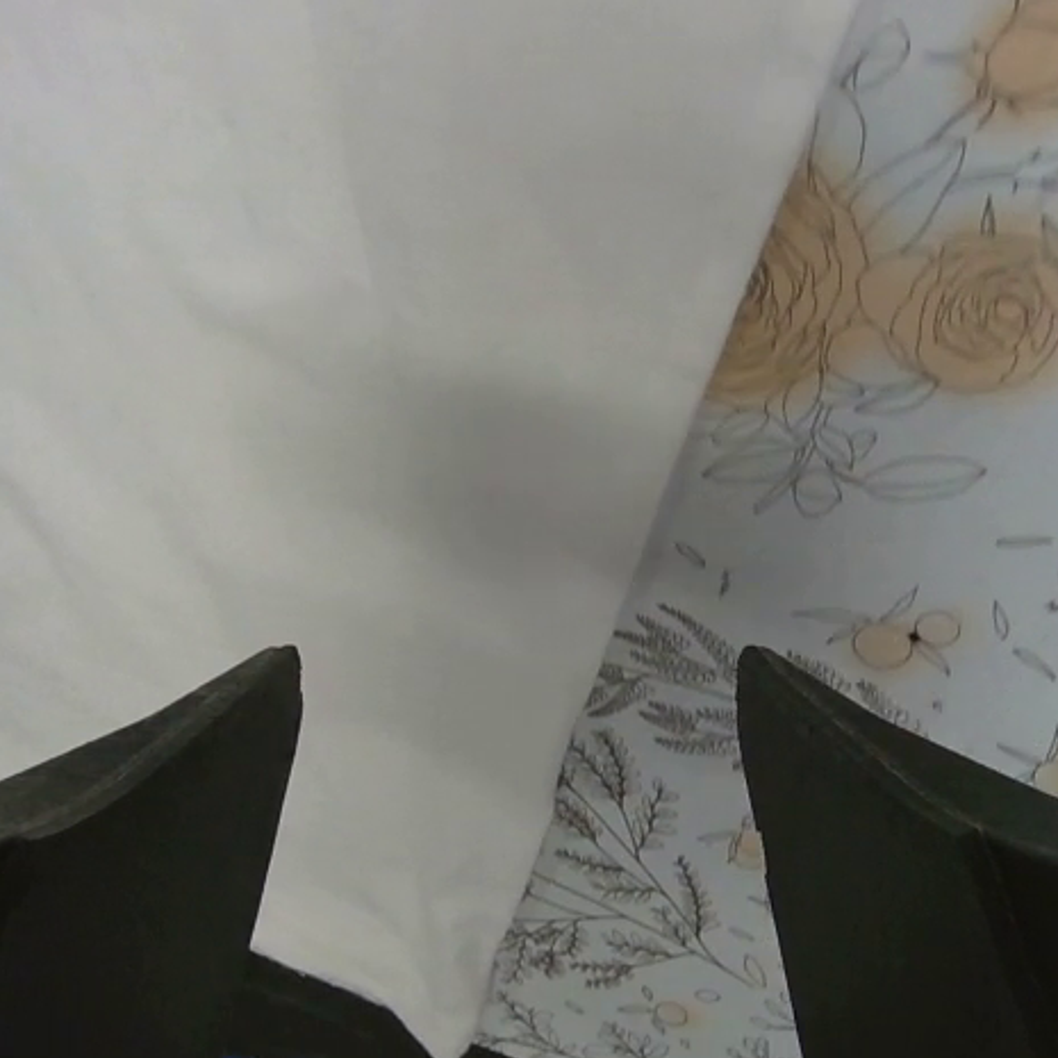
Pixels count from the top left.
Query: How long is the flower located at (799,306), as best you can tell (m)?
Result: 0.037 m.
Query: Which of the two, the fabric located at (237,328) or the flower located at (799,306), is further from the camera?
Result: The fabric.
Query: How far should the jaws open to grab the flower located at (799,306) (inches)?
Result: 0.8 in.
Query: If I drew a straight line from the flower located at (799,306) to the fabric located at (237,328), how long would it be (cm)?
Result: 11.2 cm.
